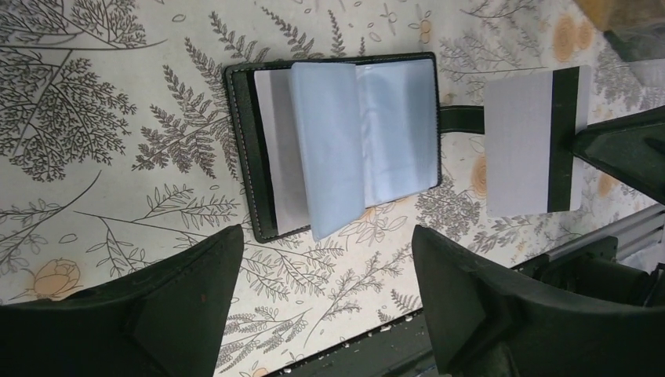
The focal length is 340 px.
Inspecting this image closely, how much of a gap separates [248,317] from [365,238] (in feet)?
0.32

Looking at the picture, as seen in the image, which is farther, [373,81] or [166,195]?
[373,81]

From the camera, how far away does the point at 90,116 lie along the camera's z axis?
0.510 ft

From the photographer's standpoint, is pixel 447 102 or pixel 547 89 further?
pixel 447 102

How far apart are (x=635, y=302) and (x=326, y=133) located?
0.41m

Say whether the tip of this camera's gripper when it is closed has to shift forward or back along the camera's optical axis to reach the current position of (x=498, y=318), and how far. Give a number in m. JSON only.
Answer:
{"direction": "back", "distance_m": 0.076}

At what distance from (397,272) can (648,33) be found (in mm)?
372

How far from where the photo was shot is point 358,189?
0.22 m

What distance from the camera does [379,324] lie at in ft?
0.91

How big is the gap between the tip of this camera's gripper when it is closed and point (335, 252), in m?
0.09

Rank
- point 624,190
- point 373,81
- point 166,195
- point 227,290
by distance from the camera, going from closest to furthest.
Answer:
point 227,290 < point 166,195 < point 373,81 < point 624,190

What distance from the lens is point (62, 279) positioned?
0.16 metres

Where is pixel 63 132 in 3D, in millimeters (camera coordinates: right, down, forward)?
(-123, -27, 151)

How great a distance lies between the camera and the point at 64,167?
15.4cm

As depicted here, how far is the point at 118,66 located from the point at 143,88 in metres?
0.01

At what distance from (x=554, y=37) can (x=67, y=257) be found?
43.0 centimetres

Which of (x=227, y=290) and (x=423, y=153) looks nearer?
(x=227, y=290)

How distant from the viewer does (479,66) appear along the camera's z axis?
0.932 feet

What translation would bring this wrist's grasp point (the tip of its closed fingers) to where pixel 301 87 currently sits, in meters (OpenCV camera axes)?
(-0.015, -0.074, 0.029)

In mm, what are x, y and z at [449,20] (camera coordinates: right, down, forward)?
(89, -132, 258)

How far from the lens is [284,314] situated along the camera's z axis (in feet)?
0.75

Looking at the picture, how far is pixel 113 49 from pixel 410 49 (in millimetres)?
185

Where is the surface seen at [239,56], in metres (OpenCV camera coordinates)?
(-0.052, -0.075, 0.185)

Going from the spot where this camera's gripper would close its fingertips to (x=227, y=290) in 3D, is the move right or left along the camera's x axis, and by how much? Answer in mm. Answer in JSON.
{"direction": "left", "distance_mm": 38}

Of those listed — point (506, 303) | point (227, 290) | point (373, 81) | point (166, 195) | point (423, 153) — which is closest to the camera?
point (506, 303)

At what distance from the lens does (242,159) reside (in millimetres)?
192

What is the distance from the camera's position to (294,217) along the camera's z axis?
0.694 ft
